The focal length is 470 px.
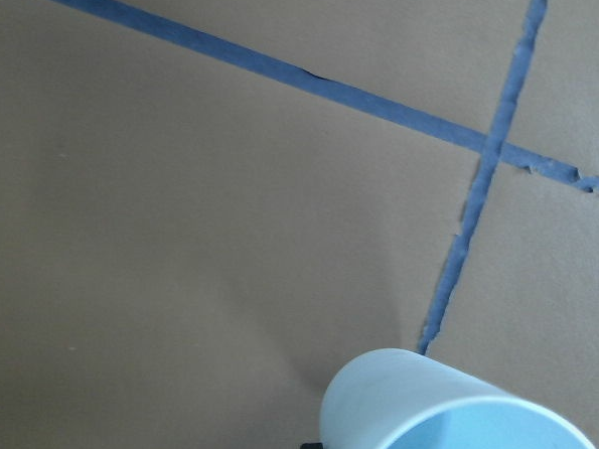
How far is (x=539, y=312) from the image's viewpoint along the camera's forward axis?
8.84 inches

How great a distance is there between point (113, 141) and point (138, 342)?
0.291 ft

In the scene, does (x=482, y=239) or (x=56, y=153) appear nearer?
(x=56, y=153)

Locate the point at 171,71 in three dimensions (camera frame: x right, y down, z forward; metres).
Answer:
(-0.056, -0.066, 0.203)

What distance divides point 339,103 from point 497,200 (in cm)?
8.7

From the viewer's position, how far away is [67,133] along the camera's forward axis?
200mm

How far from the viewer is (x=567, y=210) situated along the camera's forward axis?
224 mm

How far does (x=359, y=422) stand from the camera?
6.85 inches

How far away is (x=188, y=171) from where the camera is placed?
20.6cm

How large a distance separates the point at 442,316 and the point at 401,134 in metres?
0.087

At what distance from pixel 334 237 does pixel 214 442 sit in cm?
10.7

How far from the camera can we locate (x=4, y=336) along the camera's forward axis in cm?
20.0

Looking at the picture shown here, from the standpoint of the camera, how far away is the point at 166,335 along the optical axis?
207 millimetres

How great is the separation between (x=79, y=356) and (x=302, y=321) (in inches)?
3.90

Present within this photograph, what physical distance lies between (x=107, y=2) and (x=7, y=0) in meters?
0.040

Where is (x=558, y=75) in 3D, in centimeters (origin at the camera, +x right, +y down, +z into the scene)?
(12.2, -7.0, 22.0)

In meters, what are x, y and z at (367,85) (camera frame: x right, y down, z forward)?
(0.031, -0.063, 0.212)

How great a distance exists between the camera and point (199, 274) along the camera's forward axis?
8.18 inches

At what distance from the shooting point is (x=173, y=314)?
0.207 m
